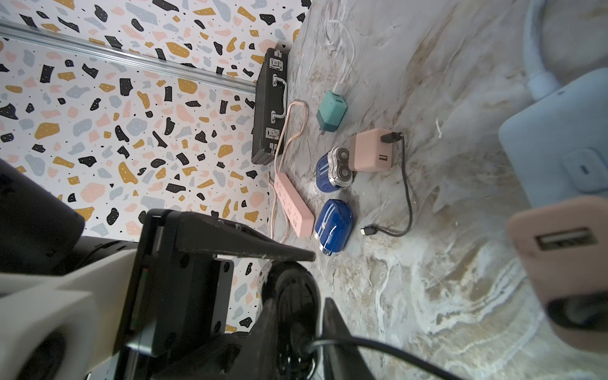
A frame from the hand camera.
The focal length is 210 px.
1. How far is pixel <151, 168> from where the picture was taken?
Depth: 28.1 in.
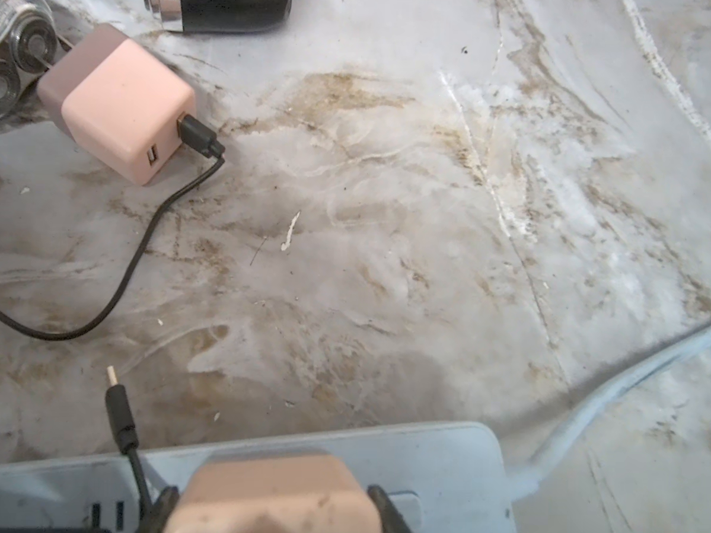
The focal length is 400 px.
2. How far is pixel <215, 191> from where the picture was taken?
Depth: 6.5 in.
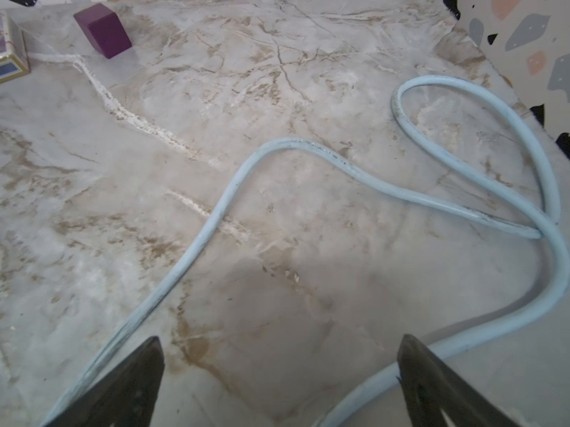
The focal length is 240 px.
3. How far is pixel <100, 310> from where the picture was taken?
Depth: 5.2 in.
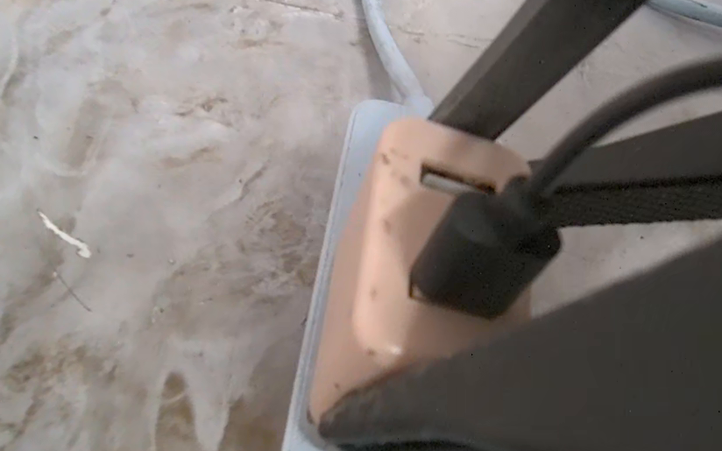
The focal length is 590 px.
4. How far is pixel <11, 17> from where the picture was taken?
Depth: 7.7 in.
